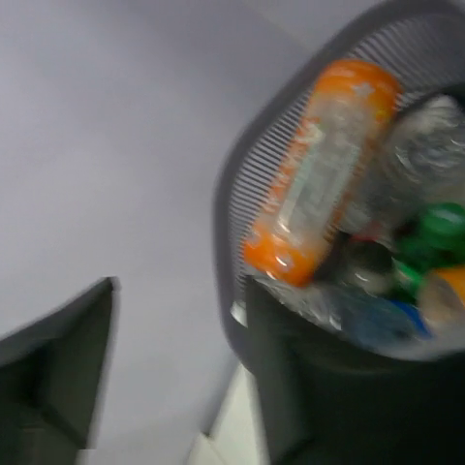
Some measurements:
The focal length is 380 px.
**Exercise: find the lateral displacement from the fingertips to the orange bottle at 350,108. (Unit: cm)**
The lateral offset of the orange bottle at 350,108 from the gripper fingertips is 12.0 cm to the right.

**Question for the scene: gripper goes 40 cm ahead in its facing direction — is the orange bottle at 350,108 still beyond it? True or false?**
False

